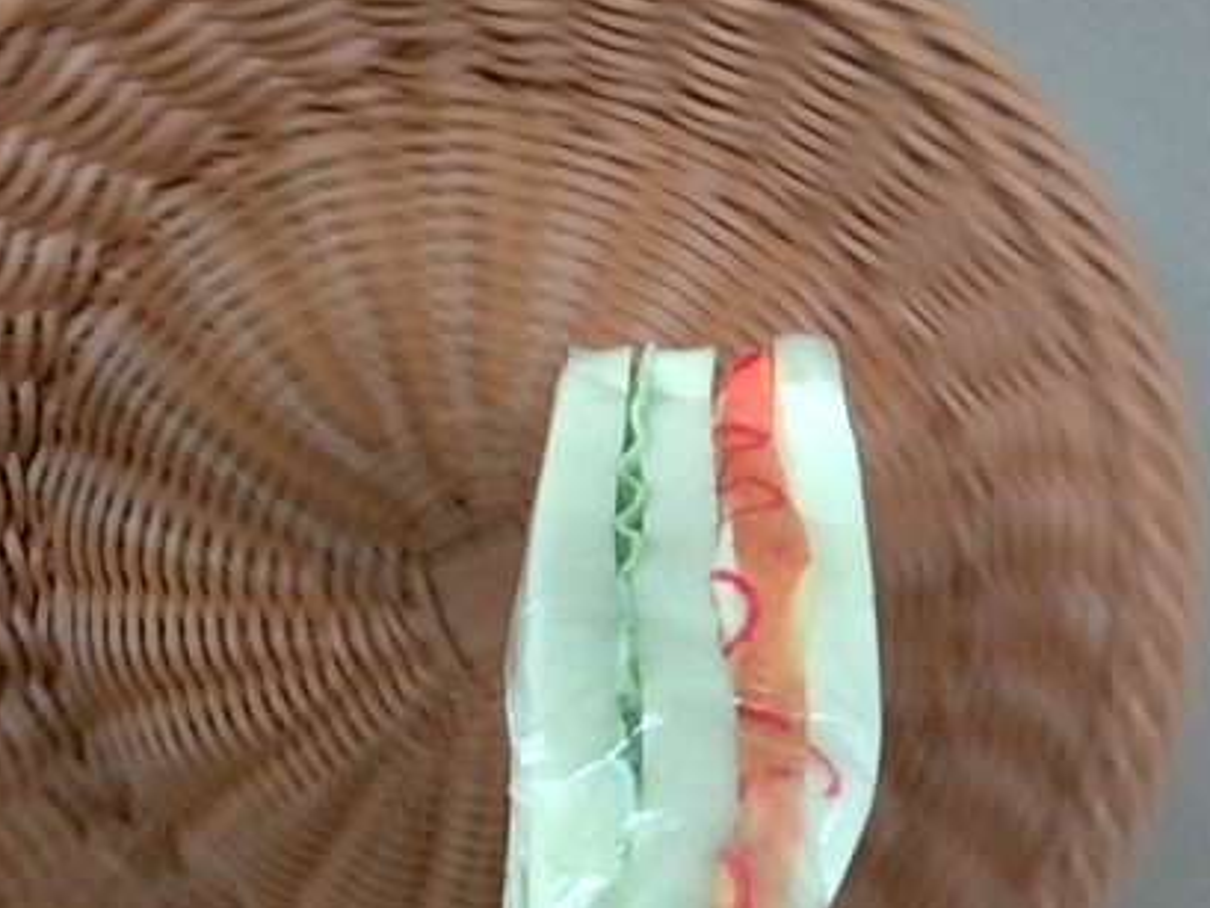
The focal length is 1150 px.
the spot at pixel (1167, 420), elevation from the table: 54 mm.
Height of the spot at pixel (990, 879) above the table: 42 mm.
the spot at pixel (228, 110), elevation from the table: 18 mm.
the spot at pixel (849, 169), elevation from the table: 27 mm.
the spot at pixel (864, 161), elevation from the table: 30 mm.
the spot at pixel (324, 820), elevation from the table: 16 mm.
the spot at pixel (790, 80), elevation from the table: 35 mm.
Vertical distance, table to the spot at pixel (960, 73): 53 mm.
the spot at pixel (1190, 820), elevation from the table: 0 mm.
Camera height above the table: 278 mm.
